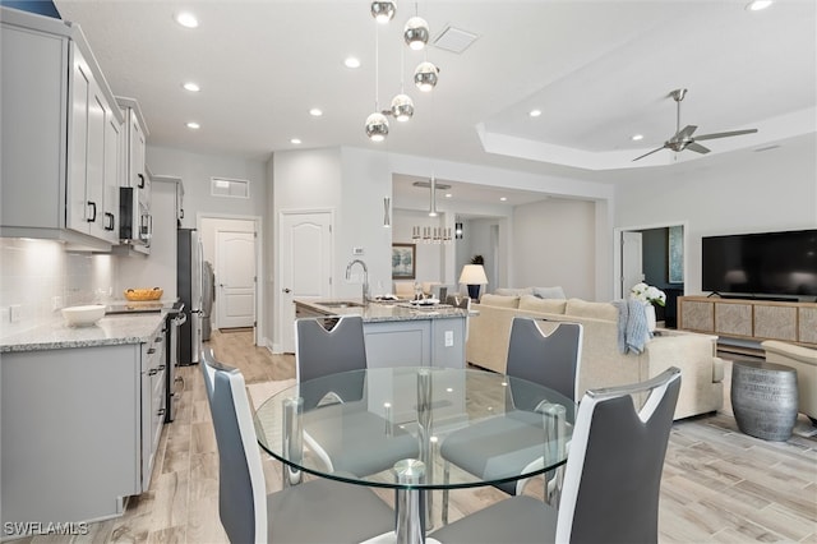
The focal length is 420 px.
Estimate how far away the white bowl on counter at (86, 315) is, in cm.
236.7
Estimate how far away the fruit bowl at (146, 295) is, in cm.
386.3
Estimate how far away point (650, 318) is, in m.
3.35
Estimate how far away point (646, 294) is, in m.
3.41
